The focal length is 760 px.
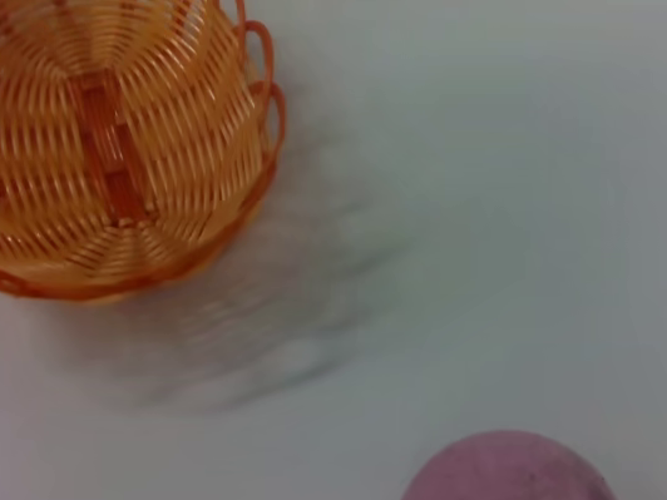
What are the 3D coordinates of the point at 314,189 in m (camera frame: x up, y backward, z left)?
(0.022, -0.283, 0.007)

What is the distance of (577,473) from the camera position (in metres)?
0.186

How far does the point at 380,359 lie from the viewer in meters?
0.243

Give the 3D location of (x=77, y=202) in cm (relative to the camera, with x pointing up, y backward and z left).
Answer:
(1.7, -27.1, 8.9)

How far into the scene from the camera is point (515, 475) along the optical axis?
18.0cm

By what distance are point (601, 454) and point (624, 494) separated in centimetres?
1.3

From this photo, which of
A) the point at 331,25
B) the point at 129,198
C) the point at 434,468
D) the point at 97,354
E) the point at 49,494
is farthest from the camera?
the point at 331,25

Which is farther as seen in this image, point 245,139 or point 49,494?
point 245,139

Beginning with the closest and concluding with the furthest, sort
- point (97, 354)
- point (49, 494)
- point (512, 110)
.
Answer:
point (49, 494) < point (97, 354) < point (512, 110)

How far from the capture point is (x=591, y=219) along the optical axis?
272mm

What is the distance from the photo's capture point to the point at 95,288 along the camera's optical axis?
0.717ft

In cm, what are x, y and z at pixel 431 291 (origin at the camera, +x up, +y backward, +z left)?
(-1.4, -25.7, -3.4)

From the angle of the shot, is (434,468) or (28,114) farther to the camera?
(28,114)

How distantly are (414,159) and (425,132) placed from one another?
0.59 inches

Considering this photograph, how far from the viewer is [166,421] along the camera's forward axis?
234mm

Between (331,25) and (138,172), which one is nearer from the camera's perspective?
(138,172)

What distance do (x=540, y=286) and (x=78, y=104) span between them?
185 mm

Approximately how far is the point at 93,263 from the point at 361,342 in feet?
0.300

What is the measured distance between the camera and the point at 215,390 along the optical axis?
23.9 centimetres

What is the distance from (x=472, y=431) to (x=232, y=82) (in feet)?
0.486

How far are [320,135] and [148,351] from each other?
10.7 centimetres

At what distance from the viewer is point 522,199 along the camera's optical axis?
278 millimetres

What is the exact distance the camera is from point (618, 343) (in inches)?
9.63
